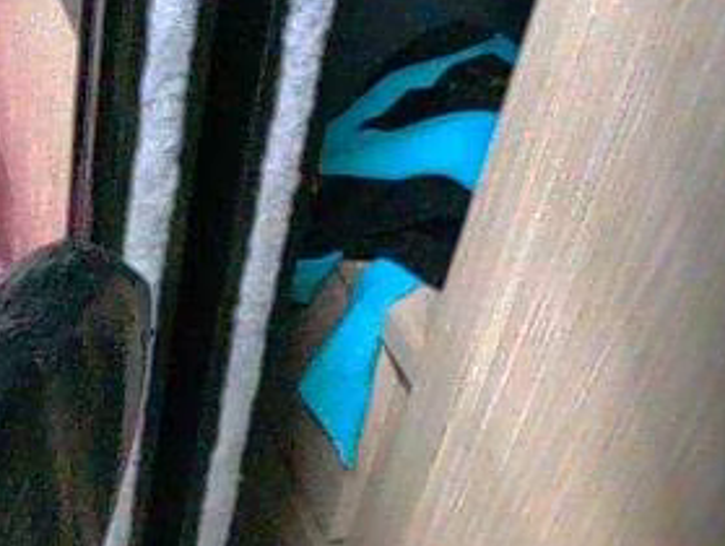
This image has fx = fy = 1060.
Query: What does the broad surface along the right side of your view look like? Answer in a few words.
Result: Light brown, streaked like wood grain
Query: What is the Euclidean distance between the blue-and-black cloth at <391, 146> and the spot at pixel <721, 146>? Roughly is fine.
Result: 7 inches.
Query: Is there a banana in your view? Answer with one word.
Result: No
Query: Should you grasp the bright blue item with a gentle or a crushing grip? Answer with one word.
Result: Gentle
